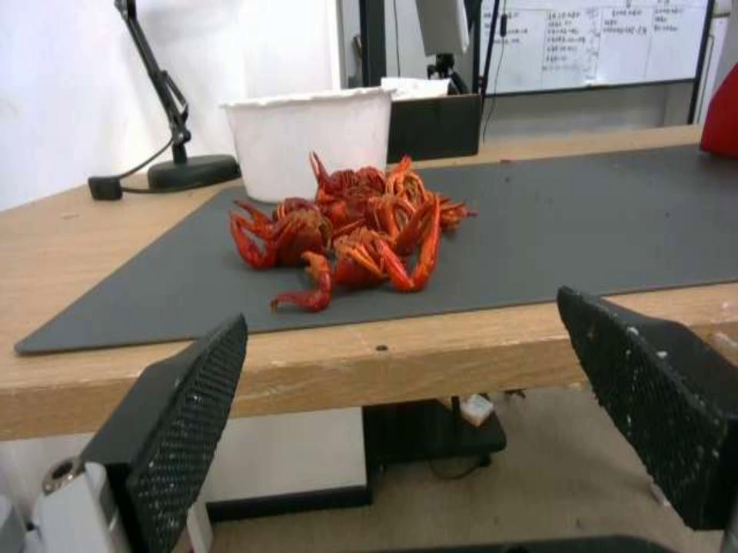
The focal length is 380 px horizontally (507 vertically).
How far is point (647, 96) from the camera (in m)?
2.74
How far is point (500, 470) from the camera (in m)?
1.14
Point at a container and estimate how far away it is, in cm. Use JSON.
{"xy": [342, 125], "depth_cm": 41.1}
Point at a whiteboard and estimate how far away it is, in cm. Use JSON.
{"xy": [562, 43], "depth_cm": 232.7}
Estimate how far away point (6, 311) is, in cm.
25.9
